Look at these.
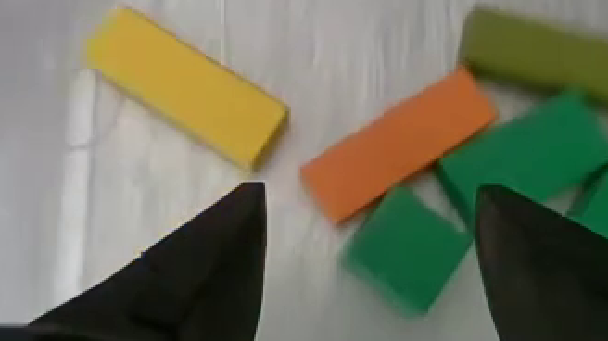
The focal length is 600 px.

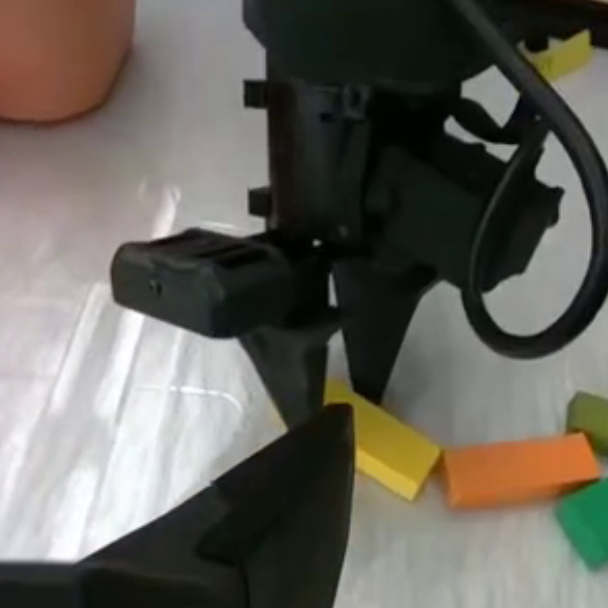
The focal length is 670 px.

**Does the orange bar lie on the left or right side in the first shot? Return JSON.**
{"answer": "right"}

